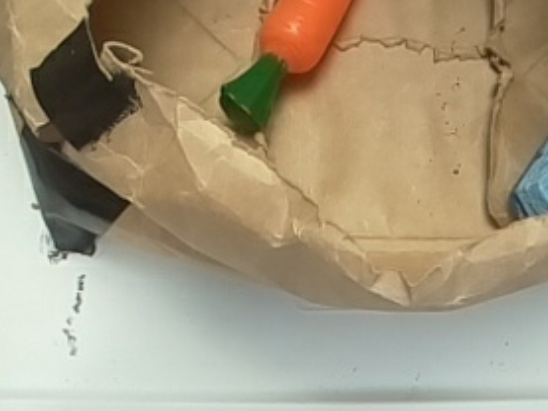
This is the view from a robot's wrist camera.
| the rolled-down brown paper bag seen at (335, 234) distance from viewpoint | 170 mm |
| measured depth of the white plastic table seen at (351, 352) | 280 mm |
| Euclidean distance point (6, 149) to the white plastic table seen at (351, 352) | 180 mm |
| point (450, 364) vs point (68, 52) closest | point (68, 52) |
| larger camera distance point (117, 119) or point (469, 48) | point (469, 48) |
